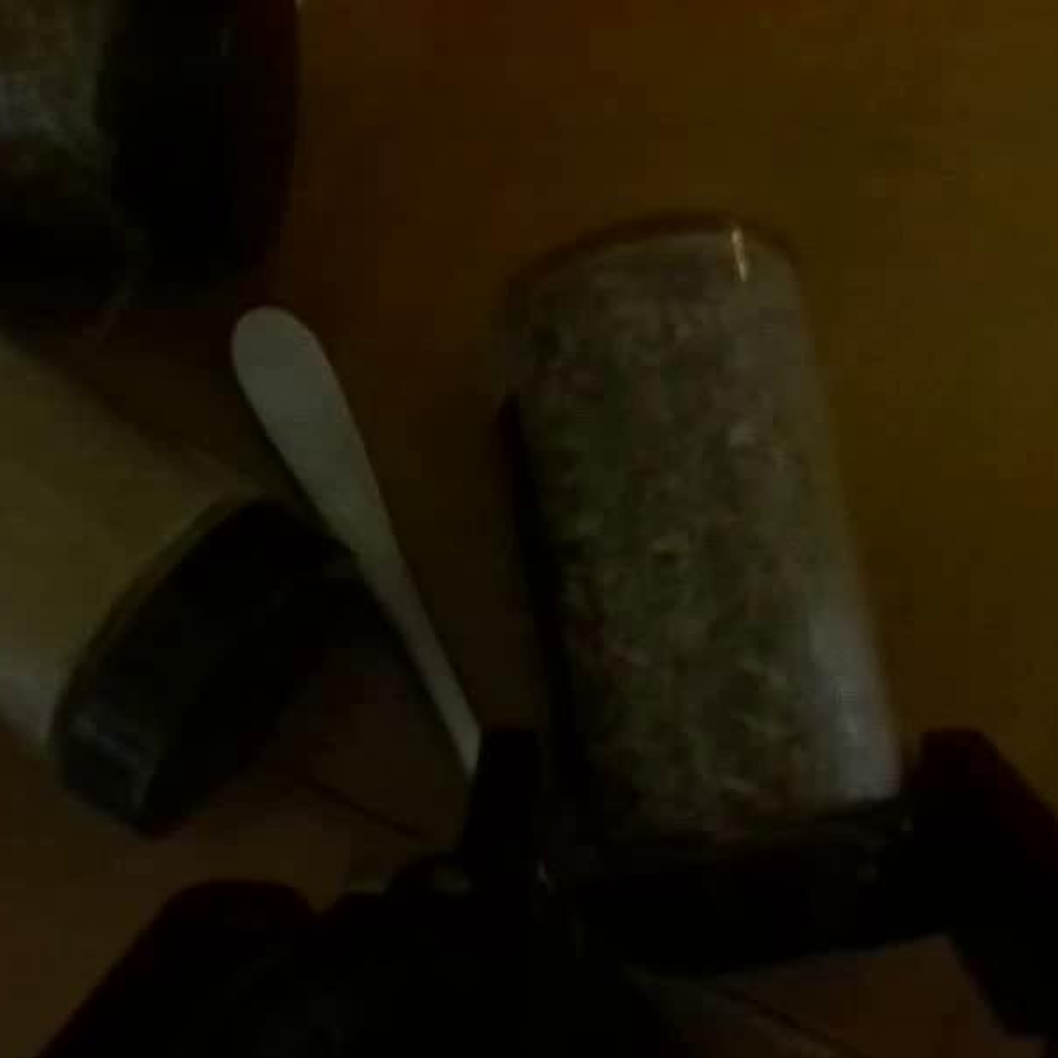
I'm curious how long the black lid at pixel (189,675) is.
4.1 centimeters

